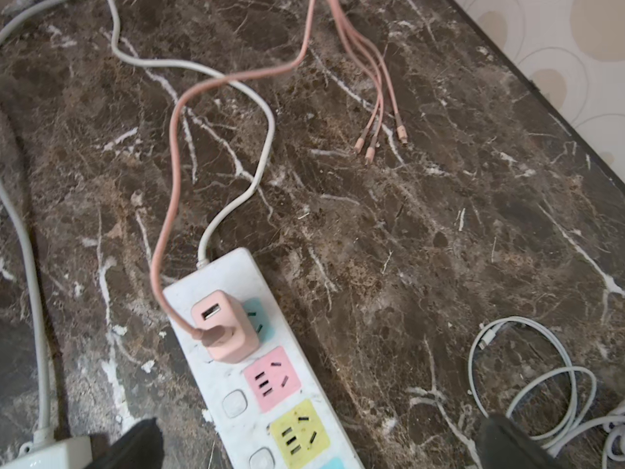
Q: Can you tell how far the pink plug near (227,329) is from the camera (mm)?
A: 197 mm
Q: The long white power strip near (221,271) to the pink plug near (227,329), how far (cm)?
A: 8.4 cm
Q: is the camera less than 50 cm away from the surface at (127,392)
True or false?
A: true
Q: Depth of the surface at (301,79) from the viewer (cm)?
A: 39.8 cm
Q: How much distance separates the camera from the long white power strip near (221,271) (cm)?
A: 27.3 cm
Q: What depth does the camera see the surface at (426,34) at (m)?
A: 0.440 m
